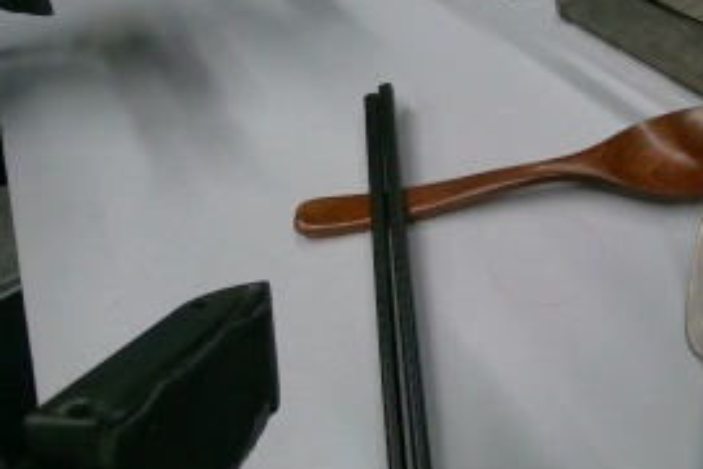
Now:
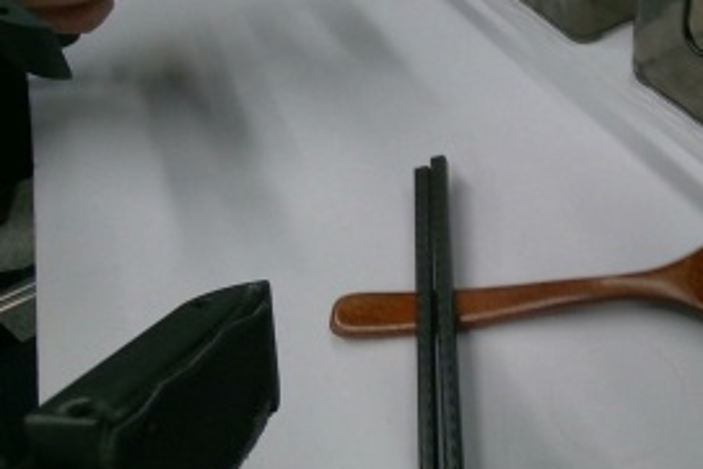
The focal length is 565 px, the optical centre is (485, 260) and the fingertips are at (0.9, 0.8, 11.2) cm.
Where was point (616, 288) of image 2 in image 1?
[543, 172]
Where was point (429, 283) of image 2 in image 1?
[380, 184]
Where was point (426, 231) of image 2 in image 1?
[377, 143]
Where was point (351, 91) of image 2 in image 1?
[305, 44]
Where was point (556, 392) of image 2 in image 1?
[494, 261]
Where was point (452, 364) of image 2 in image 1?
[404, 250]
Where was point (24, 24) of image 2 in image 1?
out of view
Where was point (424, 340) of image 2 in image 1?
[378, 232]
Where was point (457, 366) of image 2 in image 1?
[408, 251]
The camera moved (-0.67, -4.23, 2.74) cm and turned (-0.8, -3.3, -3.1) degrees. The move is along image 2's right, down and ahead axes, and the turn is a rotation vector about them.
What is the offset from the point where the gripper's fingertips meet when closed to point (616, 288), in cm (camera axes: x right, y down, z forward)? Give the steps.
Same point in image 1: (543, 172)
Lens distortion: small
Corrected for the turn = (543, 172) rotated by (0.8, 3.3, 3.1) degrees = (581, 167)
Parallax in y = 167 - 288 = -121 px
Pixels from centre = 167 - 260 = -93 px
Depth = (focal length · move down - pixels from centre · move ahead) / parallax = (565 · (-4.23) - (-93) · 2.74) / (-121) = (-2389.95 - (-254.82)) / (-121) = -2135.13 / (-121) = 17.6 cm
Right of the camera = (x - centre x) · depth / focal length = (616 - 485) · 17.6 / 565 = 4.1 cm
Down from the camera = (y - centre y) · depth / focal length = (288 - 260) · 17.6 / 565 = 0.9 cm
Offset = (right, down, depth) - fingertips = (4.1, 0.9, 17.6) - (0.9, 0.8, 11.2) = (3.2, 0.1, 6.4) cm
If I closed now, would that point be between the fingertips? no
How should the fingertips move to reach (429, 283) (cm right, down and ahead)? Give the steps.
Same point in image 1: (380, 184)
Lens distortion: small
Corrected for the turn = (380, 184) rotated by (0.8, 3.3, 3.1) degrees = (418, 172)
Parallax in y = 172 - 283 = -111 px
Pixels from centre = 172 - 260 = -88 px
Depth = (focal length · move down - pixels from centre · move ahead) / parallax = (565 · (-4.23) - (-88) · 2.74) / (-111) = (-2389.95 - (-241.12)) / (-111) = -2148.83 / (-111) = 19.4 cm
Right of the camera = (x - centre x) · depth / focal length = (429 - 485) · 19.4 / 565 = -1.9 cm
Down from the camera = (y - centre y) · depth / focal length = (283 - 260) · 19.4 / 565 = 0.8 cm
Offset = (right, down, depth) - fingertips = (-1.9, 0.8, 19.4) - (0.9, 0.8, 11.2) = (-2.8, 0.0, 8.2) cm
If I closed now, would that point be between the fingertips? no
